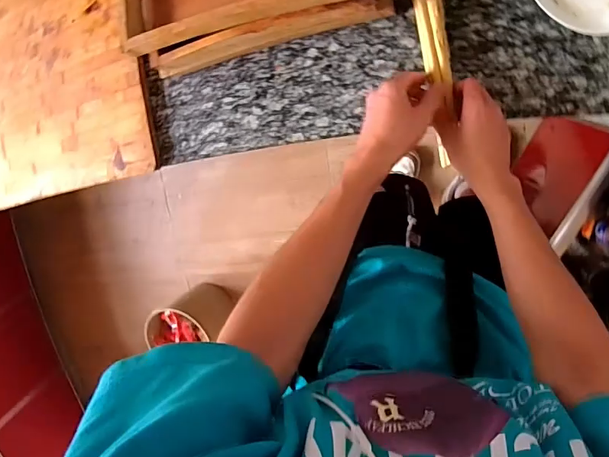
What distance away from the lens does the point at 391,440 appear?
28.5 centimetres

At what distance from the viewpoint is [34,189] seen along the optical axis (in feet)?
2.534

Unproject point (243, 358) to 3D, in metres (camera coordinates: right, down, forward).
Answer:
(-0.048, 0.099, 0.348)

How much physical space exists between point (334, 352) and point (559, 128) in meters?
1.086

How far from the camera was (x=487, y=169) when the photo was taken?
1.519ft

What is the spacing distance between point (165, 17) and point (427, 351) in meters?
0.515

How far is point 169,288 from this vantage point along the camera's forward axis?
166.3 cm

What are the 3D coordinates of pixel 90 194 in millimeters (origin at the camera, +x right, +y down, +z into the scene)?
(-787, -130, 1585)

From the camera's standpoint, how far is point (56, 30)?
0.667 meters

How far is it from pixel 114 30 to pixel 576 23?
2.162 feet

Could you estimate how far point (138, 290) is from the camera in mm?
1730

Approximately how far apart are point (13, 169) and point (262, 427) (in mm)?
758

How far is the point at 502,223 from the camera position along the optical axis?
0.441 m

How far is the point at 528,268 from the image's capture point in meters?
0.396

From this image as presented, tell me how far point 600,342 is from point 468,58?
39.2 cm

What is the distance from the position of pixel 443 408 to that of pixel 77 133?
0.700 m

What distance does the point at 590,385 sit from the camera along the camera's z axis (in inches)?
12.28

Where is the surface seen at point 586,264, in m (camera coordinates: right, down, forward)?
(0.762, 0.093, 1.105)
